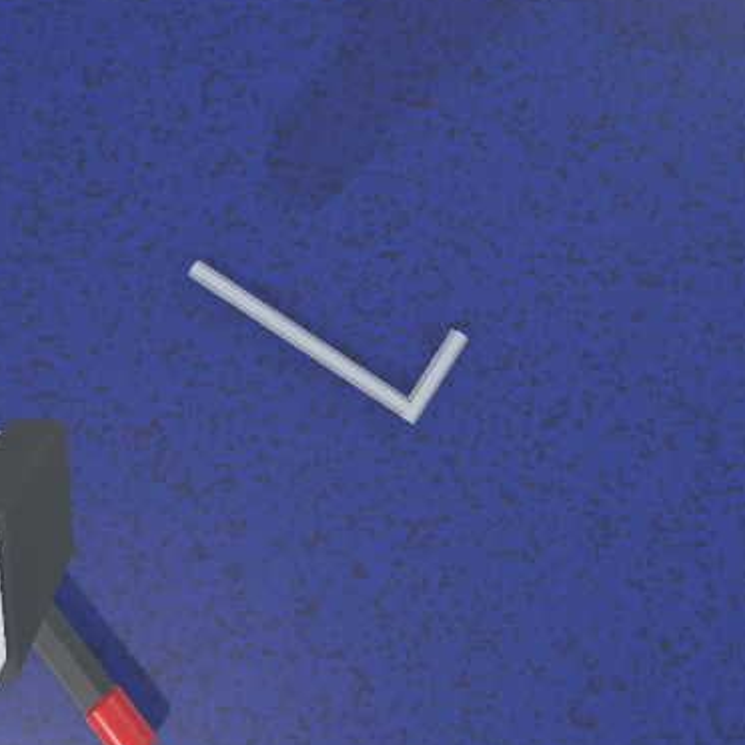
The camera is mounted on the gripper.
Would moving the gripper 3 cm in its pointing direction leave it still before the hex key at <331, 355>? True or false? True
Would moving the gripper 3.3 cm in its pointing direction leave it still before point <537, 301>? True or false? True
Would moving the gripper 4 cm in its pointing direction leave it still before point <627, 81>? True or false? True
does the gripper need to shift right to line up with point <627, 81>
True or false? True
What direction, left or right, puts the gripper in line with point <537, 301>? Right!
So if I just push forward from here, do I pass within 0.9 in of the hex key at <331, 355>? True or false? True
